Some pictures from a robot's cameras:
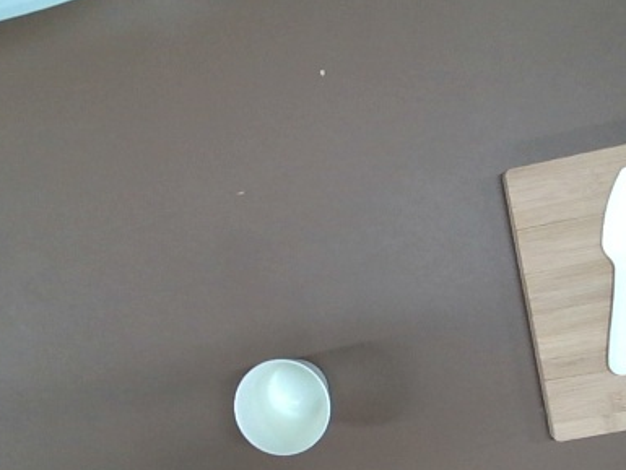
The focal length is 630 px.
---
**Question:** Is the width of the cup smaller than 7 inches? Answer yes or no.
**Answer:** yes

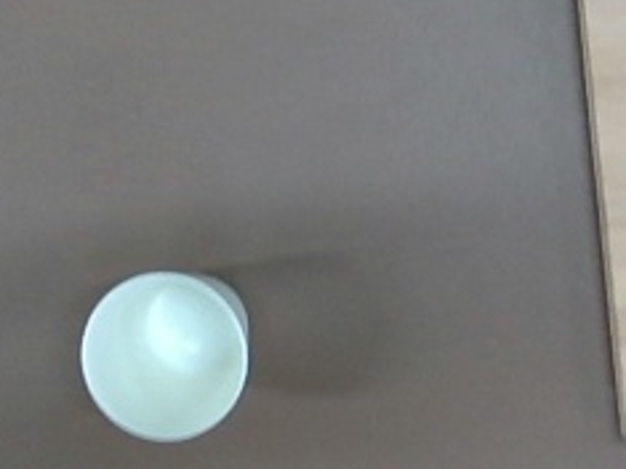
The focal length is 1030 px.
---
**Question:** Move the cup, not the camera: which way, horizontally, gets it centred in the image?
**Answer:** right

